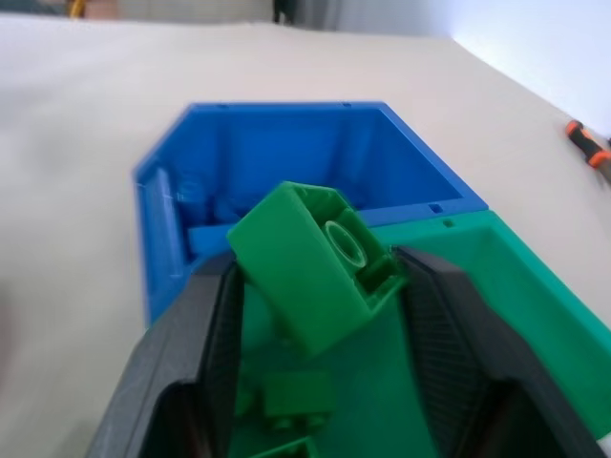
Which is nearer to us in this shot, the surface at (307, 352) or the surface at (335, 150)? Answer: The surface at (307, 352)
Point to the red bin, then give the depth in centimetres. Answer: No red bin in this image
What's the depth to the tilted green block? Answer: 8.0 centimeters
